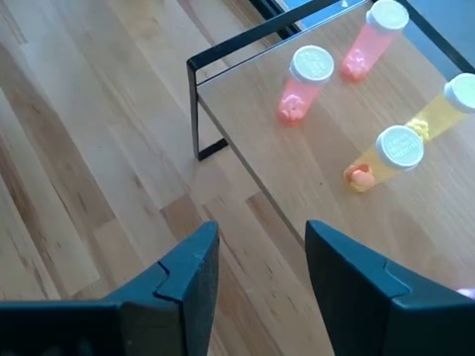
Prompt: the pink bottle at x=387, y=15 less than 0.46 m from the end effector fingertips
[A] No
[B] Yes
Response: [B] Yes

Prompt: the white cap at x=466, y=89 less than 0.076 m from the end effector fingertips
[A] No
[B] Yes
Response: [A] No

